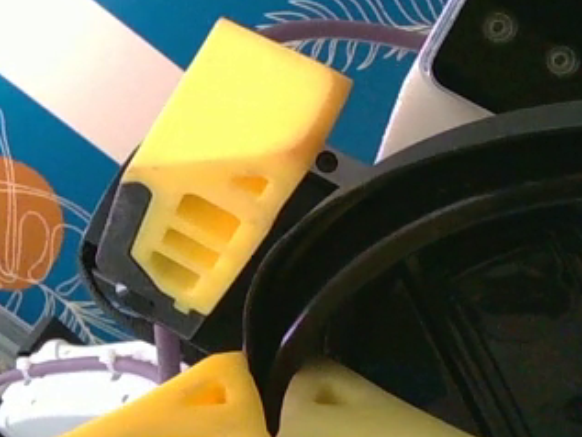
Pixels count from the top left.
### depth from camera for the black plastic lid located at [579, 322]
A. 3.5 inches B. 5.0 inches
A.

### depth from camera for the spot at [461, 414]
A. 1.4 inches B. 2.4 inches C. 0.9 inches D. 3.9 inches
D.

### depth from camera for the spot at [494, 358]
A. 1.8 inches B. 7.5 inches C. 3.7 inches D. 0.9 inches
C.

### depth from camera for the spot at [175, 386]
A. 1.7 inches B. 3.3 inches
B.

